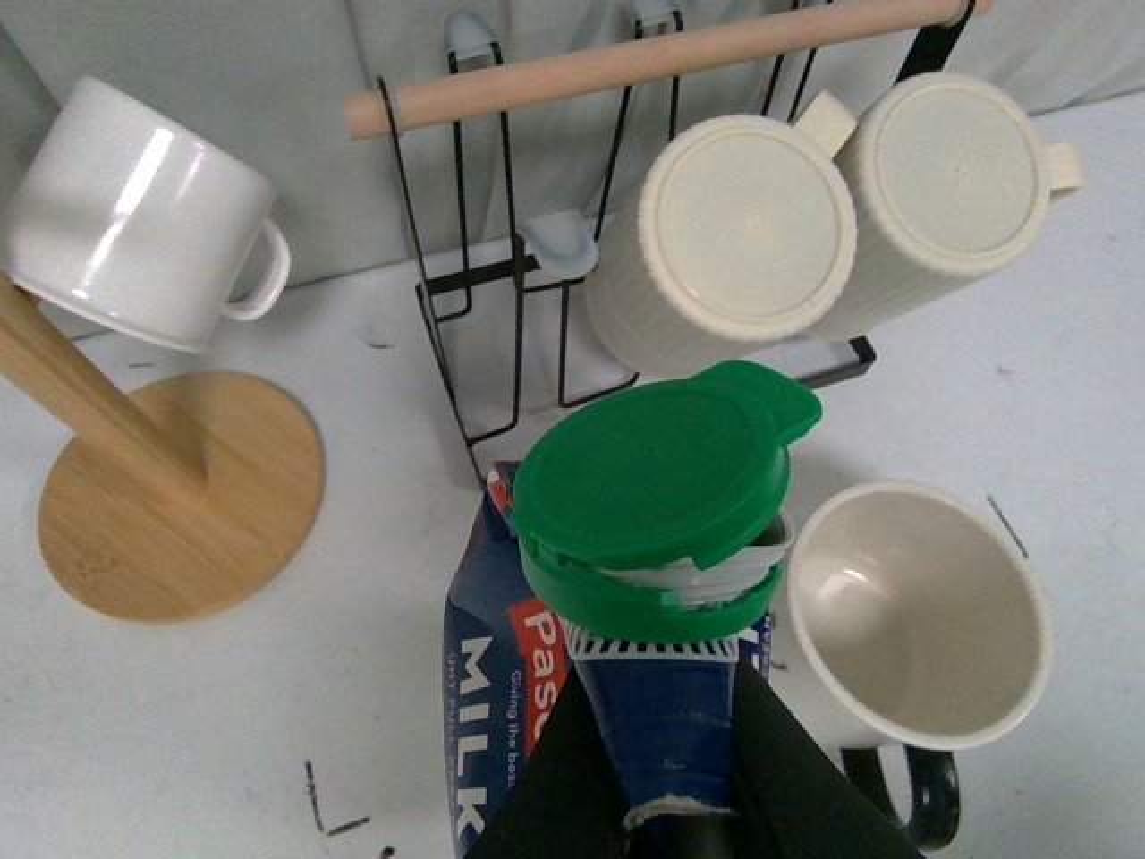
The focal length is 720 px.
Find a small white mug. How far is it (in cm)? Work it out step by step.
Position in the image: (729, 251)
Edges: (689, 128), (767, 342)
Size in the image = √((767 - 689)² + (342 - 128)²) = 228 px
Actual size ≈ 7.2 cm
Depth = focal length · actual size / size in the image = 720 · 7.2 / 228 = 22.7 cm
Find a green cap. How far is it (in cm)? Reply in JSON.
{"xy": [666, 473], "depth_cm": 7.4}
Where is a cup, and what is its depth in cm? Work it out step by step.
Position in the image: (133, 224)
Edges: (104, 325), (203, 140)
Size in the image = √((203 - 104)² + (325 - 140)²) = 210 px
Actual size ≈ 6.5 cm
Depth = focal length · actual size / size in the image = 720 · 6.5 / 210 = 22.3 cm
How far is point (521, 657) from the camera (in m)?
0.124
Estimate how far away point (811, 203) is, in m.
0.230
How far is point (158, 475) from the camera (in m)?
0.298
